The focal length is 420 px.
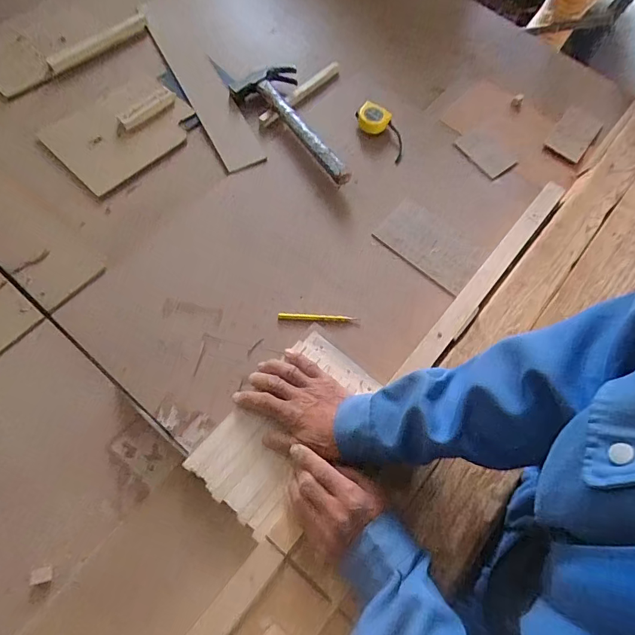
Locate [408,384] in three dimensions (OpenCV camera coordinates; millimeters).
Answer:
(99, 73, 456)

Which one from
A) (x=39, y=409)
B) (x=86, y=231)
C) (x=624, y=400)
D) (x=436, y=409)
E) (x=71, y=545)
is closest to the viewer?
(x=624, y=400)

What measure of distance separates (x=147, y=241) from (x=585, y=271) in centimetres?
68.8

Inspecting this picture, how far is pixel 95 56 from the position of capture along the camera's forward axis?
0.762 meters

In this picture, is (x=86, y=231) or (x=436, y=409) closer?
(x=436, y=409)

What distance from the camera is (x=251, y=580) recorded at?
46.5cm

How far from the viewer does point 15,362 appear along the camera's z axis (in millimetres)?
565

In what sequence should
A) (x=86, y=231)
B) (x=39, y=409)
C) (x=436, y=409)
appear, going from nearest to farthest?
(x=436, y=409) < (x=39, y=409) < (x=86, y=231)

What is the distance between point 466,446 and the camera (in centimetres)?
40.7

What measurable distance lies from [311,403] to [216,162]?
455 millimetres

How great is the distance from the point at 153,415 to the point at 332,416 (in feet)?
0.801

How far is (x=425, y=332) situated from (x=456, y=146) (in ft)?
1.185

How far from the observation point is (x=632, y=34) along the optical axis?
1.842 metres

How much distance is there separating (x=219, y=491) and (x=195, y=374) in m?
0.161

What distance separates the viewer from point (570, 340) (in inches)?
14.67

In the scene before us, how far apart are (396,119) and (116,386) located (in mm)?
635

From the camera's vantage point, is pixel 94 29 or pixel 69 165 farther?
pixel 94 29

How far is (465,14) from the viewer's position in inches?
34.99

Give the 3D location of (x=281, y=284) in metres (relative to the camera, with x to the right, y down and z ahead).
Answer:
(-0.055, -0.050, 0.637)

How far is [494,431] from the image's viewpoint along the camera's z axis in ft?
1.288

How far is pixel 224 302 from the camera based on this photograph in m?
0.625

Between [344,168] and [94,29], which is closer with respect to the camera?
[344,168]

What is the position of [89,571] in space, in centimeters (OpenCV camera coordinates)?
(-26.8, 29.9, 48.9)
